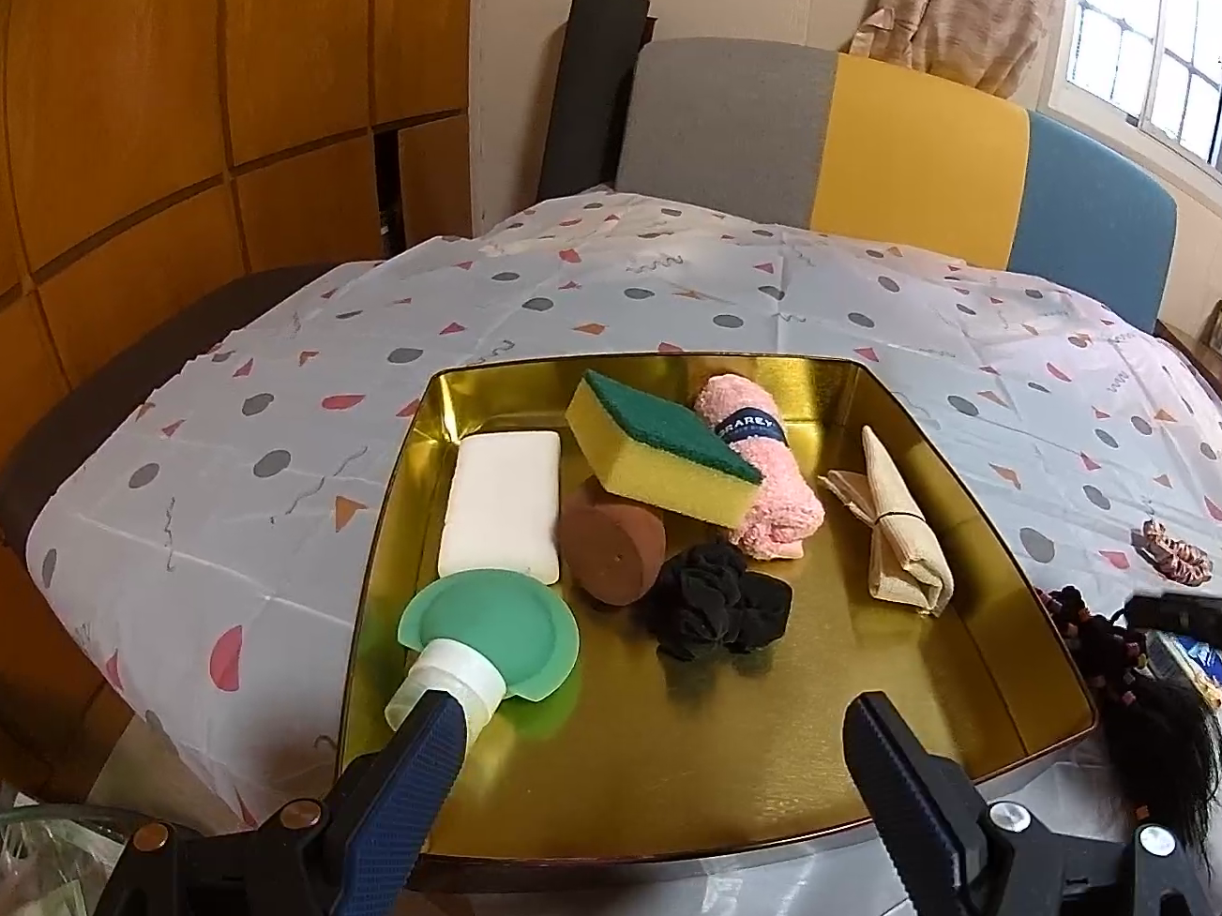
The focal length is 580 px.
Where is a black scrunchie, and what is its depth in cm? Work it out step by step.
Pixel: (718, 599)
Opposite edges: (660, 572), (765, 648)
Size in pixels = sqrt((765 - 660)**2 + (648 - 572)**2) = 130 px
Actual size ~ 5.6 cm
Distance = focal length * actual size / size in pixels = 580 * 5.6 / 130 = 25.0 cm
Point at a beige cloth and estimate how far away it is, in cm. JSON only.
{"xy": [901, 528], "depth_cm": 26.0}
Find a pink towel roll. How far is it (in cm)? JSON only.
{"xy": [782, 510], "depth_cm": 27.0}
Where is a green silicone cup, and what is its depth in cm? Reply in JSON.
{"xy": [488, 642], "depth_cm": 20.9}
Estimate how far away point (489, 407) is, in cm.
34.6
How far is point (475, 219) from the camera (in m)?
1.360
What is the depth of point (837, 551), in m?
0.300
